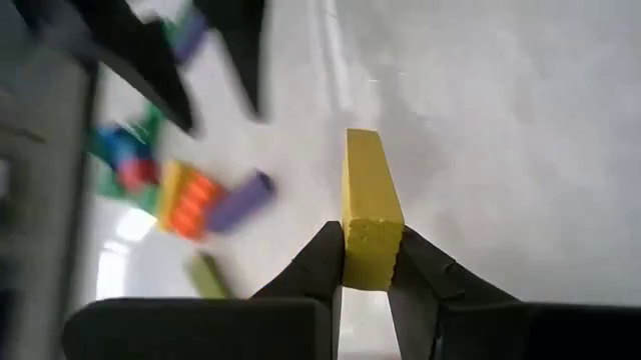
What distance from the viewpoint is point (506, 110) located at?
236mm

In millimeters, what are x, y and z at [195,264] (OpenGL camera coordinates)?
(-127, -81, -323)

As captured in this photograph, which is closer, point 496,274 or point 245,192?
point 496,274

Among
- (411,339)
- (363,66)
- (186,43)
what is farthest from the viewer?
(186,43)

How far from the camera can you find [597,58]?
8.53 inches

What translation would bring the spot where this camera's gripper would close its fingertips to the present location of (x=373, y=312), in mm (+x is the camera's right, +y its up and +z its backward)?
(28, -81, -139)

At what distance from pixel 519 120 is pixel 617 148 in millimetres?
58

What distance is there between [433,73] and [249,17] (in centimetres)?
16.4

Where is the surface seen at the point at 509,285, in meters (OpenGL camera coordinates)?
(0.122, -0.067, -0.211)

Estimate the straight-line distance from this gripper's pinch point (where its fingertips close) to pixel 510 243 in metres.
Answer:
0.16

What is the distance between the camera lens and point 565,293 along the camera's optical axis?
0.646 ft

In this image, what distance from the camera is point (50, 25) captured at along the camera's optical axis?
16.0 centimetres

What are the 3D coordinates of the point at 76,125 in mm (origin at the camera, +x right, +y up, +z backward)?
(-389, 91, -505)

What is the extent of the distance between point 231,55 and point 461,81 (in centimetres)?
18.3

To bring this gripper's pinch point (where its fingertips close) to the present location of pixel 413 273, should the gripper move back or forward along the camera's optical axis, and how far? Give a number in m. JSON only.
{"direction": "back", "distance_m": 0.036}

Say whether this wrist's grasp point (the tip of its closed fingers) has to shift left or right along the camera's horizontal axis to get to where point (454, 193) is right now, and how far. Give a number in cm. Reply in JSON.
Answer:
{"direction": "right", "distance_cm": 8.7}

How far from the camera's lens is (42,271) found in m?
0.47

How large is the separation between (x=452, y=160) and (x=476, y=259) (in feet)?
0.24

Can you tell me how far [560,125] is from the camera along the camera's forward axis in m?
0.22

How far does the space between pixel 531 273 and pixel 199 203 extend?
288 mm

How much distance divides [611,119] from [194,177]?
1.203 ft

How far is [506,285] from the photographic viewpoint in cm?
21.2

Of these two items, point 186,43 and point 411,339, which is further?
point 186,43

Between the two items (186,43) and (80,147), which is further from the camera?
(80,147)

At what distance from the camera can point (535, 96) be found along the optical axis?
0.23 m

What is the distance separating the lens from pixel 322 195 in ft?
0.96

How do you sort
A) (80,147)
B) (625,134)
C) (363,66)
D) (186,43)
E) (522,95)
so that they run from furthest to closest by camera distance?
(80,147) → (186,43) → (363,66) → (522,95) → (625,134)
